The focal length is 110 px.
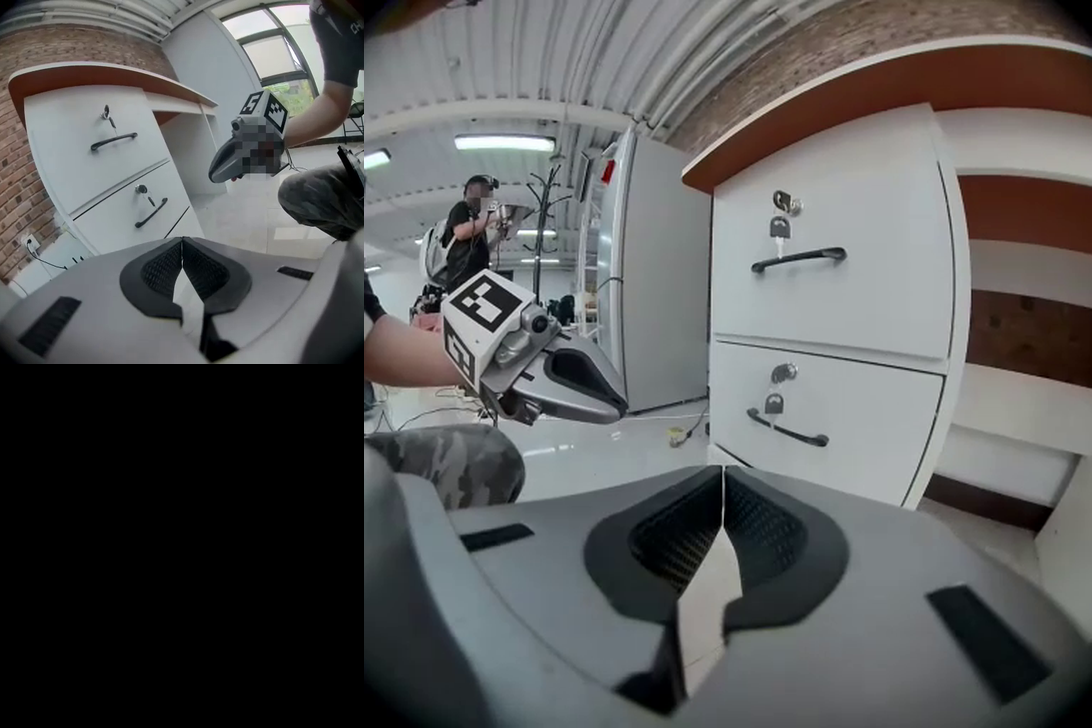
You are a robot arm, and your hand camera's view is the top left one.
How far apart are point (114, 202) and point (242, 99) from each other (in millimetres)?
1869

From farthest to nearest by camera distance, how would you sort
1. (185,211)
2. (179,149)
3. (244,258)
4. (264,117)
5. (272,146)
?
(179,149) > (185,211) > (272,146) > (264,117) > (244,258)

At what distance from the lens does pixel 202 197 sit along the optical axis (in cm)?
95.1

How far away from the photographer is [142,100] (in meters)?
0.281

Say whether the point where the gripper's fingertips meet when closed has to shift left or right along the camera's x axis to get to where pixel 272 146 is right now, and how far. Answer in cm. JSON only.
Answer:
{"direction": "right", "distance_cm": 15.5}

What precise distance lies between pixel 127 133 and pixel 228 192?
845 millimetres

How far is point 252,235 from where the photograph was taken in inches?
16.72

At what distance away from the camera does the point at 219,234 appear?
51.5 centimetres

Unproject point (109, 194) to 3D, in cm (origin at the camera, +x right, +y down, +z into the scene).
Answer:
(-14.8, 2.5, 19.7)

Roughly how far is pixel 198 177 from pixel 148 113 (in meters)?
0.740

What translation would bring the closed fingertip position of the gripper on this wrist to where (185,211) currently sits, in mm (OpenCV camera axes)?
(5, 52, 267)

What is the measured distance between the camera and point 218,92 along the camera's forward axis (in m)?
1.321

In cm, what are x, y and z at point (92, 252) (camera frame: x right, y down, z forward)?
(-17.0, 13.4, 14.8)

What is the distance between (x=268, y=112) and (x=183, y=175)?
93.9cm

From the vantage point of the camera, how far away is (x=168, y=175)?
0.337m

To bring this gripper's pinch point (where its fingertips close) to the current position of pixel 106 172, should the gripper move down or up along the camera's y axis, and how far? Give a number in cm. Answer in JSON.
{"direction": "up", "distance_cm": 7.4}

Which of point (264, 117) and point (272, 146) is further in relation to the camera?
point (272, 146)

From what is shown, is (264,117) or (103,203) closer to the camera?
(264,117)

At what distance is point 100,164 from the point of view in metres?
0.185

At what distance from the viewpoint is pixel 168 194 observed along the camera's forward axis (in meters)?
0.327

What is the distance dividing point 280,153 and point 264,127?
63 millimetres

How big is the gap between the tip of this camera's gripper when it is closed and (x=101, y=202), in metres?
0.181

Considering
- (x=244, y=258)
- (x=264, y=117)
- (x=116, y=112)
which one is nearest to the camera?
(x=244, y=258)

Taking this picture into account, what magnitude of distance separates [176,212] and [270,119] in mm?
333

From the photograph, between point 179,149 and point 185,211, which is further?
point 179,149

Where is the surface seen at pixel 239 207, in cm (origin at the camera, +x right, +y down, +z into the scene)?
(37.2, 16.5, 64.3)

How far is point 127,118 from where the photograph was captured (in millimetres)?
237
